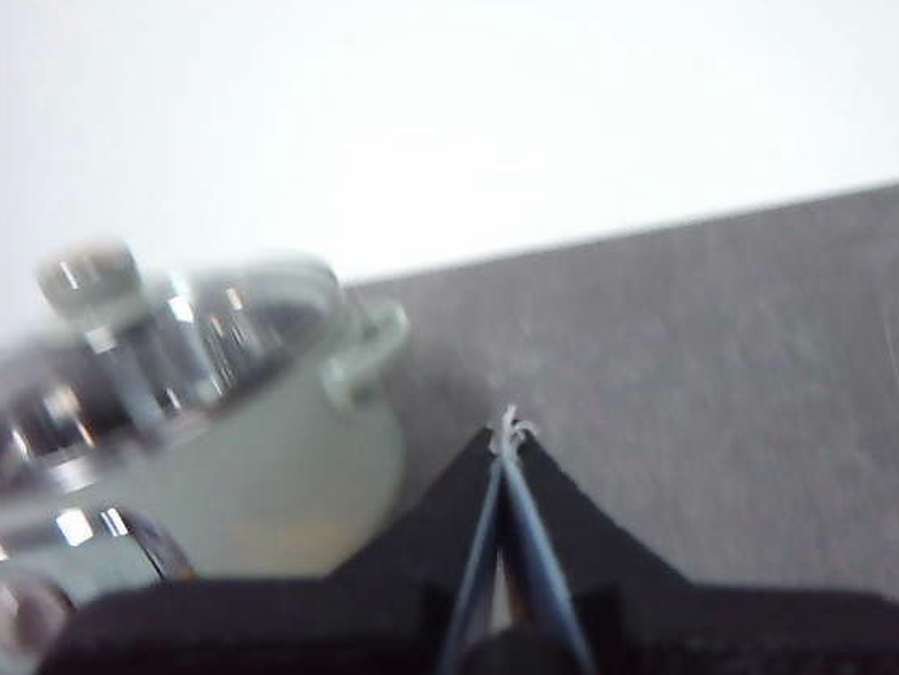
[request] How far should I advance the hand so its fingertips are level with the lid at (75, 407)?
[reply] 0.293 m
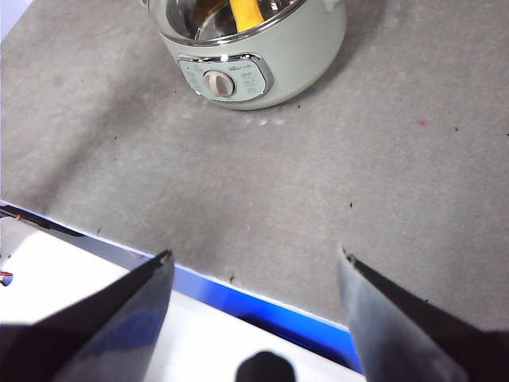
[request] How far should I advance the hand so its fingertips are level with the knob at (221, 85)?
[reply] 0.348 m
